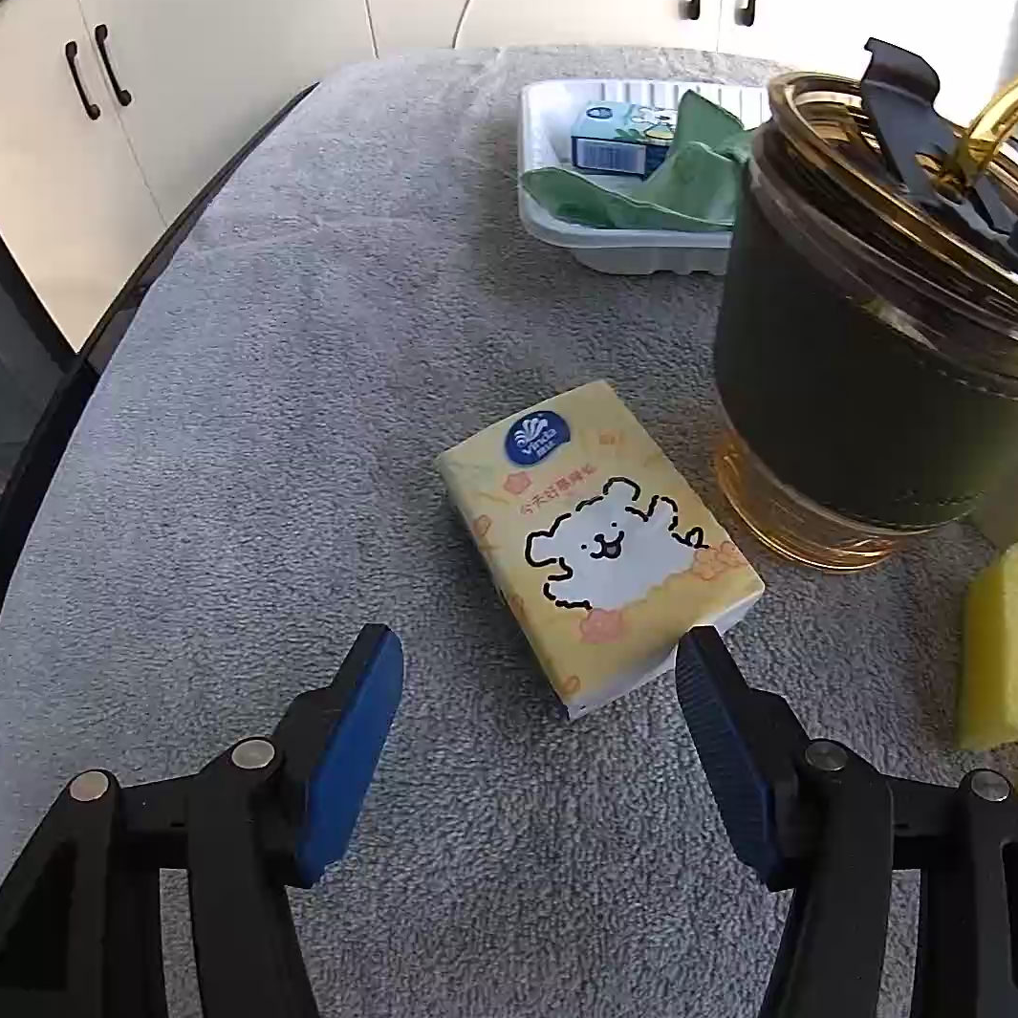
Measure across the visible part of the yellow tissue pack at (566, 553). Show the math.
Actual size ≈ 5.1 cm
Edges: (499, 592), (688, 485)
Apparent size = √((688 - 499)² + (592 - 485)²) = 217 px
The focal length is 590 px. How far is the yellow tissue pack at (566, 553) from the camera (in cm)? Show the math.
Depth = focal length × actual size / apparent size = 590 × 5.1 / 217 = 13.9 cm
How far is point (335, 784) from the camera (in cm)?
7.1
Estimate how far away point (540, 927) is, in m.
0.108
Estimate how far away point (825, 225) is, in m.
0.079
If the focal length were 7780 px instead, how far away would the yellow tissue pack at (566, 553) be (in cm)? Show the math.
Depth = focal length × actual size / apparent size = 7780 × 5.1 / 217 = 182.8 cm
